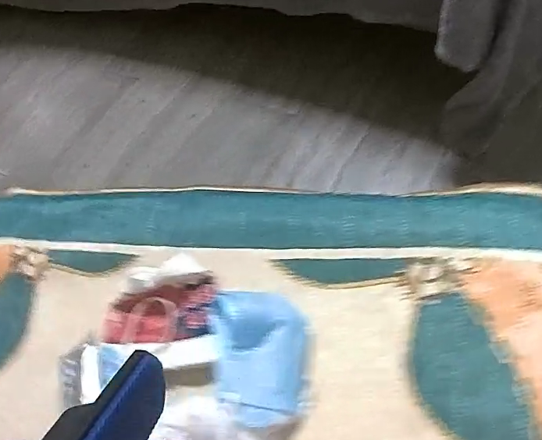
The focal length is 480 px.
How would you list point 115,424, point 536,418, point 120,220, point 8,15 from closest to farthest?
point 115,424 → point 536,418 → point 120,220 → point 8,15

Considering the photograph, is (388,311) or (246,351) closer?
(246,351)

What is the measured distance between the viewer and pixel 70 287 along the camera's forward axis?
0.358m

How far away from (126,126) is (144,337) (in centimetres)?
59.1

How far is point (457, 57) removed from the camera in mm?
512

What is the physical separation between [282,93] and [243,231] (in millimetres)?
483

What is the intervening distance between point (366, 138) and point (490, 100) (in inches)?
7.36

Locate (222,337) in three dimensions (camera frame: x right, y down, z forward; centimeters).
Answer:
(-2.8, 6.5, 26.3)

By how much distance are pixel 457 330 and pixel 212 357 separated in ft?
0.495

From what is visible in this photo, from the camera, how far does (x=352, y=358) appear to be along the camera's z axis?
282mm

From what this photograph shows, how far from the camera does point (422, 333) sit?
276 mm

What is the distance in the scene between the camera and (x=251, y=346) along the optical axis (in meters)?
0.264

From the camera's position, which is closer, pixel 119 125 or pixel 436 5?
pixel 436 5

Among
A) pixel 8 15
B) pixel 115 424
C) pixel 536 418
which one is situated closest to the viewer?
pixel 115 424

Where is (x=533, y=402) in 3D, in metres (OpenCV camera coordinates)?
(0.147, 0.107, 0.232)

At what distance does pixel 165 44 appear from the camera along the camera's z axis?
93.4 cm

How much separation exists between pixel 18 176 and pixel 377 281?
771mm

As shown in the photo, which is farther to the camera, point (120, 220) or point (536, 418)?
point (120, 220)

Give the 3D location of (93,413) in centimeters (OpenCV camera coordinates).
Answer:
(-3.7, 3.8, 8.7)

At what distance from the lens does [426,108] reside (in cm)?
69.4

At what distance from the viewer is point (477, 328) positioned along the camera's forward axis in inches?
10.52

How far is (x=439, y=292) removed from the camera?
0.936ft

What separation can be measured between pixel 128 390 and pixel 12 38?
55.50 inches
